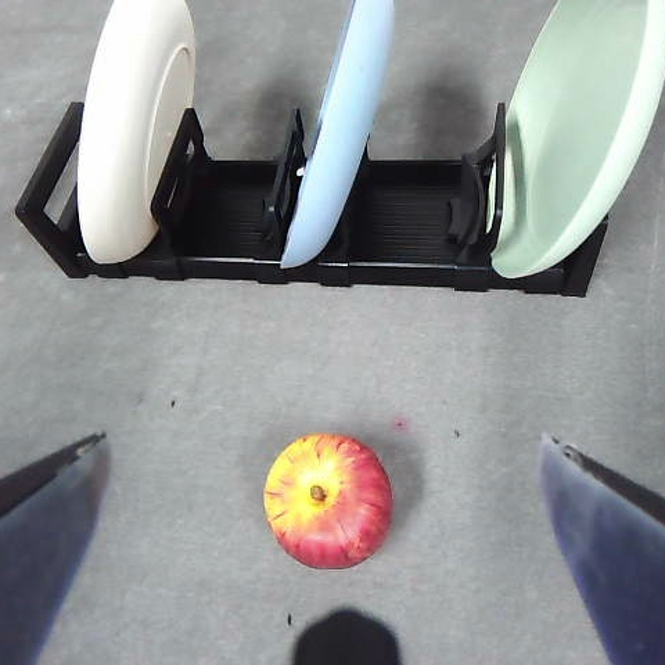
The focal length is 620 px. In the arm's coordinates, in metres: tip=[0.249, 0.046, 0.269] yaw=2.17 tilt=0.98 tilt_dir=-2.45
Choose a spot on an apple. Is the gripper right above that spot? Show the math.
Apple: at (326, 500)
Going straight down, the gripper lands at: (392, 644)
Error right in the picture ≈ -0.031 m
Error up in the picture ≈ 0.060 m
Picture right, in the arm's axes = (cos(yaw), sin(yaw)) = (cos(2.17), sin(2.17)) = (-0.564, 0.826)
Picture up, in the arm's axes = (-sin(yaw), cos(yaw)) = (-0.826, -0.564)
Move = error right * picture right + error up * picture up = -0.031 * (-0.564, 0.826) + 0.060 * (-0.826, -0.564) = (-0.032, -0.059) m
New position = tip + move = (0.249, 0.046) + (-0.032, -0.059) = (0.217, -0.013) m
Distance to move = sqrt((-0.032)^2 + (-0.059)^2) = 0.067 m
Lined up (within 0.02 m)? 0.067 >= 0.02, so no
